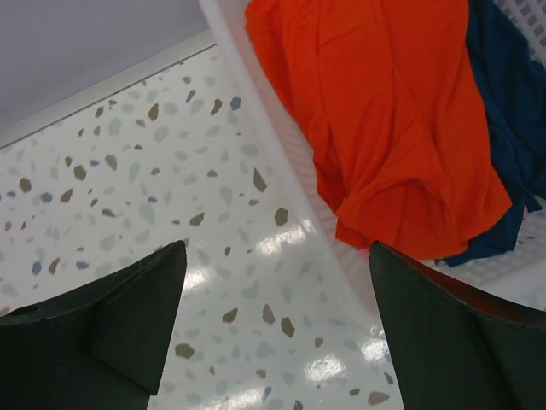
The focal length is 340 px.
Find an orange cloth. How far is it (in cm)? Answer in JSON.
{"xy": [372, 77], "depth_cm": 27.3}
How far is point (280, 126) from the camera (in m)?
0.28
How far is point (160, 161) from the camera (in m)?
0.37
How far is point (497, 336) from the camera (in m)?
0.06
